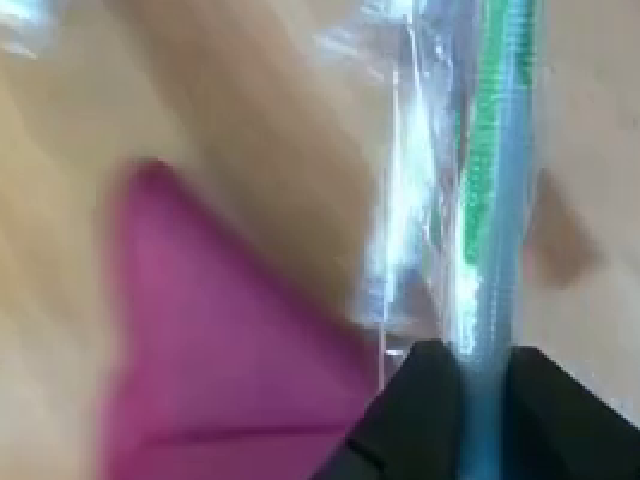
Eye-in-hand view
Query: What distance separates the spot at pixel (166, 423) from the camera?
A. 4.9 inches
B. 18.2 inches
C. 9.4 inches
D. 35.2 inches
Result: C. 9.4 inches
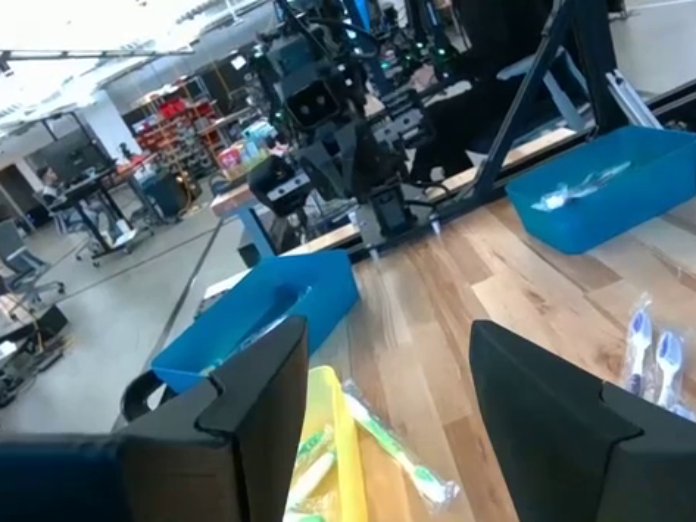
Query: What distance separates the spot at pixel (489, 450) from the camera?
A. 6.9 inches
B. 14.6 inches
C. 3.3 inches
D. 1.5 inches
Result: B. 14.6 inches
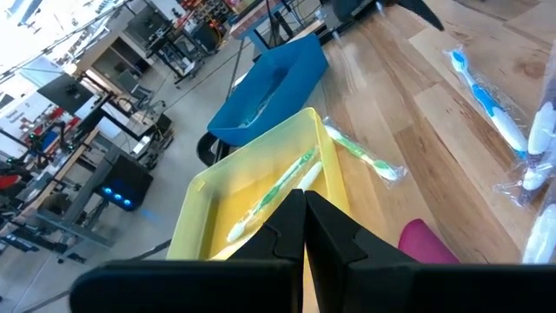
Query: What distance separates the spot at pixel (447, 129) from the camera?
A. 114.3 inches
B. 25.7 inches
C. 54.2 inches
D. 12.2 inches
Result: D. 12.2 inches
